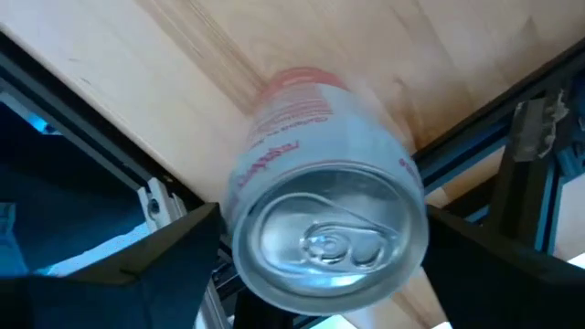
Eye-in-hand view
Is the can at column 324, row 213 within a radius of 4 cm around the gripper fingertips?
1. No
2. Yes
2
